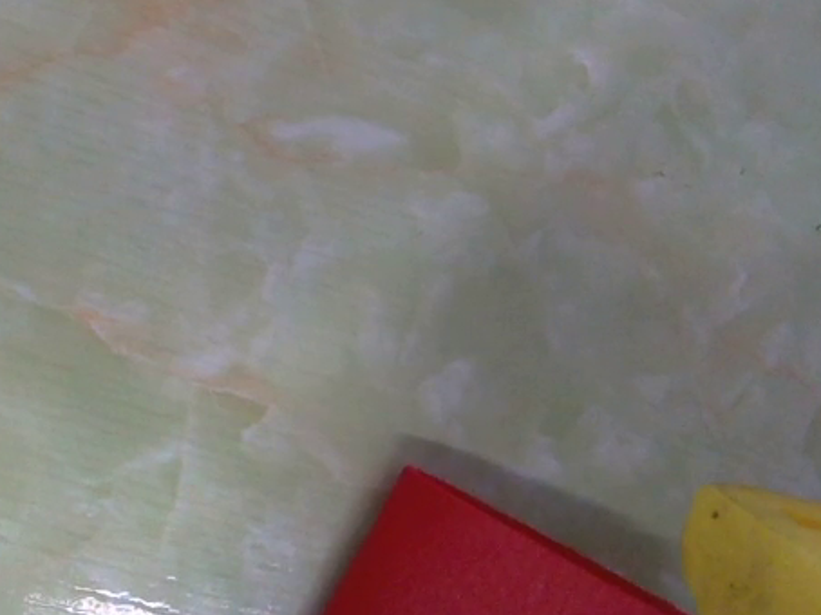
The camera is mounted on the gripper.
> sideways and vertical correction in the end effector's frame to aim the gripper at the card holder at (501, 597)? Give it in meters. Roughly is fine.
The sideways and vertical offset from the gripper's axis to the card holder at (501, 597) is 0.04 m right and 0.07 m down.
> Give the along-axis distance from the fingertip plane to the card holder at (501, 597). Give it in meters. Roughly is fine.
The forward offset of the card holder at (501, 597) from the gripper's fingertips along the gripper's axis is 0.03 m.
